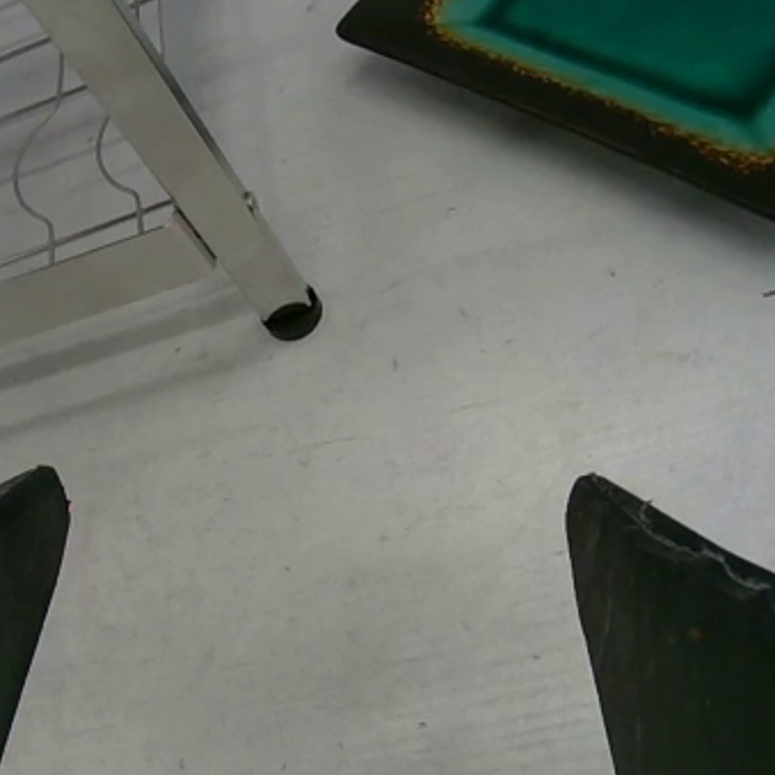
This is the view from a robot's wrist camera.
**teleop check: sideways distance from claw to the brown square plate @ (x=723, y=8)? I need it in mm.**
right: 145

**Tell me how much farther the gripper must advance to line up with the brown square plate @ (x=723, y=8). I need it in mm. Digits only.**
245

